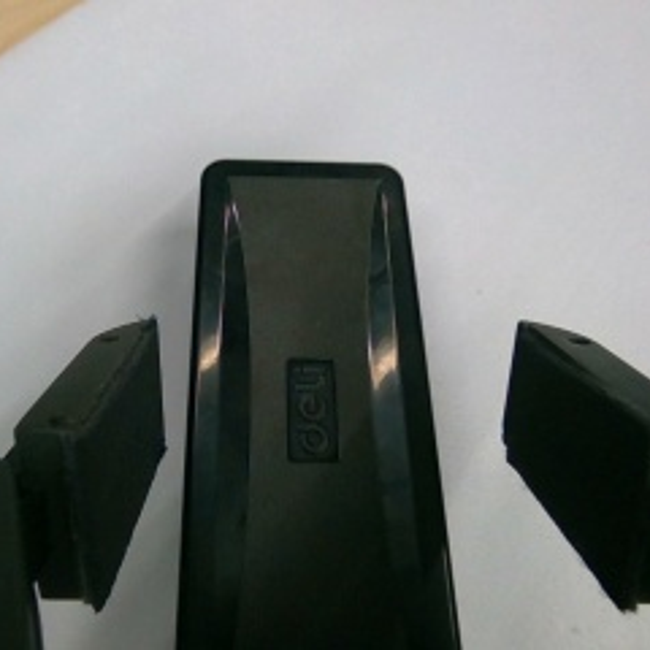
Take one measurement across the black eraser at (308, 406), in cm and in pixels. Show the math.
Physical size ~ 4.2 cm
Edges: (190, 406), (429, 406)
Size in the image = 429 - 190 = 239 px
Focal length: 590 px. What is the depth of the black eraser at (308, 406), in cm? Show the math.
Depth = focal length * physical size / size in the image = 590 * 4.2 / 239 = 10.4 cm
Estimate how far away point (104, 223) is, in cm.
16.8
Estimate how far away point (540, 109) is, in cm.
19.6
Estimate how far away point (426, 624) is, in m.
0.09
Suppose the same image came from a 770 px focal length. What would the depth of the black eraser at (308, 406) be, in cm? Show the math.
Depth = focal length * physical size / size in the image = 770 * 4.2 / 239 = 13.5 cm
